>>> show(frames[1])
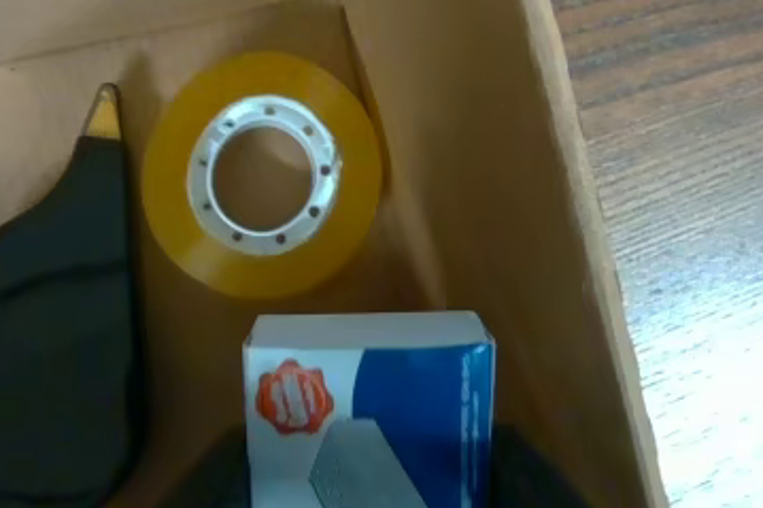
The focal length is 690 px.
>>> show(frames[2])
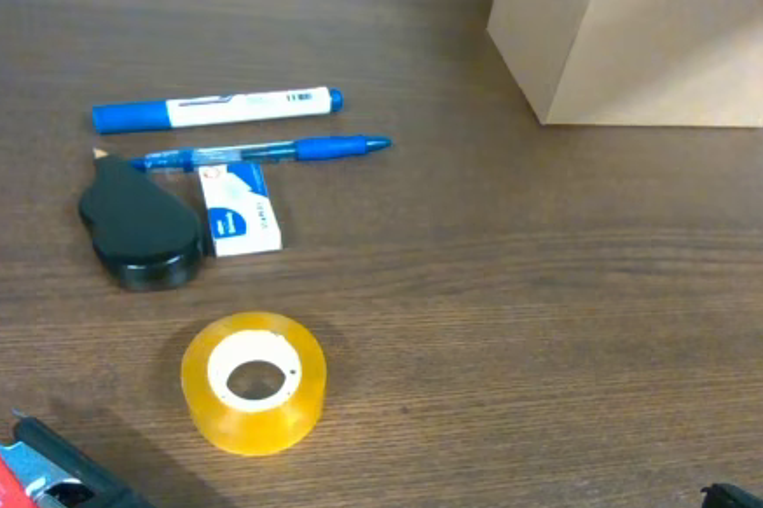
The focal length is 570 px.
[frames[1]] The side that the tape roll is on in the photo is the left.
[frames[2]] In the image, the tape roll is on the left.
